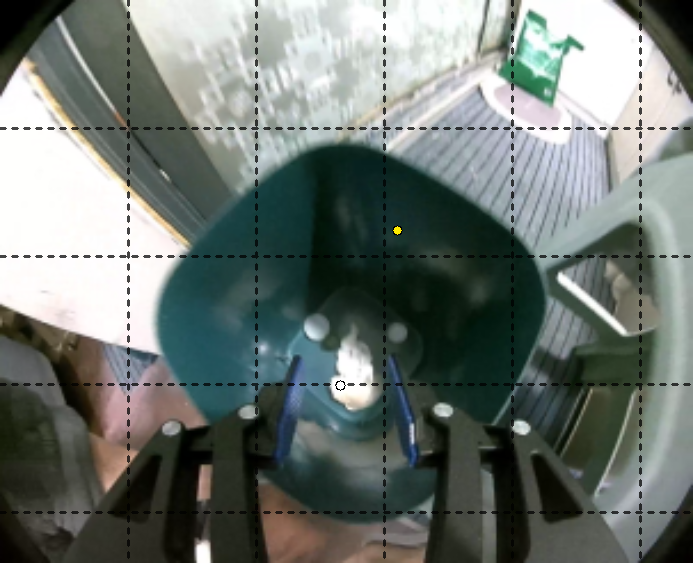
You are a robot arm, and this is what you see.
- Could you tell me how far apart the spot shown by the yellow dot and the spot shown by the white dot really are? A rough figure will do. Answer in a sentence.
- The spot shown by the yellow dot and the spot shown by the white dot are 249 mm apart.
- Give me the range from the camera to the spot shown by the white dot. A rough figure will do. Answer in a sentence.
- From where the picture was taken, the spot shown by the white dot is about 386 mm away.
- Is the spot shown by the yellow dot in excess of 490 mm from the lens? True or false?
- False
